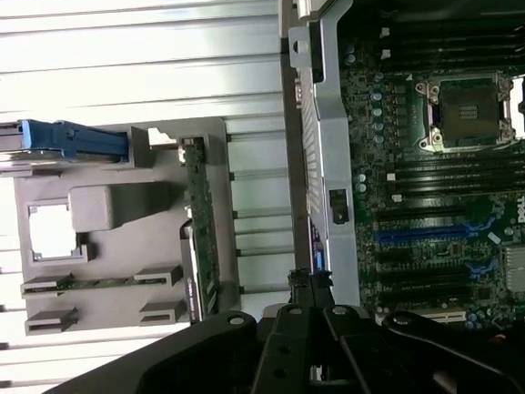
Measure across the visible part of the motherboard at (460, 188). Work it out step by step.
Real span ~ 29.5 cm
Edge pixels: (460, 21), (460, 323)
Span in pixels = 323 - 21 = 302 px
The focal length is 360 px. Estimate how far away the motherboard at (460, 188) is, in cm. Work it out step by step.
Distance = focal length * real span / span in pixels = 360 * 29.5 / 302 = 35.2 cm
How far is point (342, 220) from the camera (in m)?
0.201
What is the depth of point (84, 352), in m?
0.373
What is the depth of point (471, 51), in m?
0.348
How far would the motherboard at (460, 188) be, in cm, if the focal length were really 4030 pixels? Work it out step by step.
Distance = focal length * real span / span in pixels = 4030 * 29.5 / 302 = 393.7 cm
